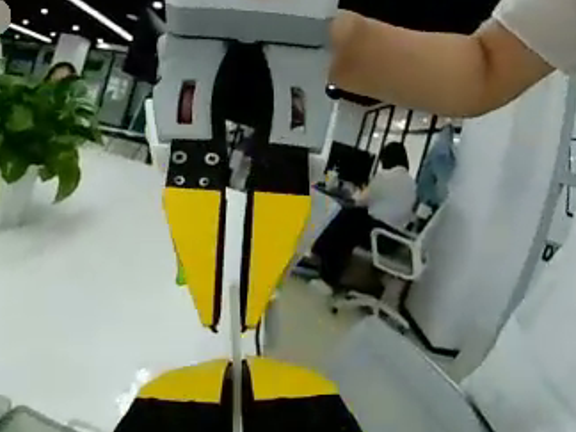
Range to the spot at pixel (52,15)?
Answer: The range from the camera to the spot at pixel (52,15) is 14 feet.
What's the z-distance of the spot at pixel (164,233) from the camera?
Answer: The image puts the spot at pixel (164,233) at a depth of 3 feet.
The spot at pixel (408,187) is less than 17 feet from camera, true? Write 1 for yes and 0 for no.
Answer: 1
Find which of the spot at pixel (256,13) and the spot at pixel (486,274) lies farther from the camera.
Answer: When the spot at pixel (256,13) and the spot at pixel (486,274) are compared by camera distance, the farther is the spot at pixel (486,274).
Which is nearer in depth, the spot at pixel (441,219) or the spot at pixel (249,322)?
Answer: Out of the spot at pixel (441,219) and the spot at pixel (249,322), closest to the camera is the spot at pixel (249,322).
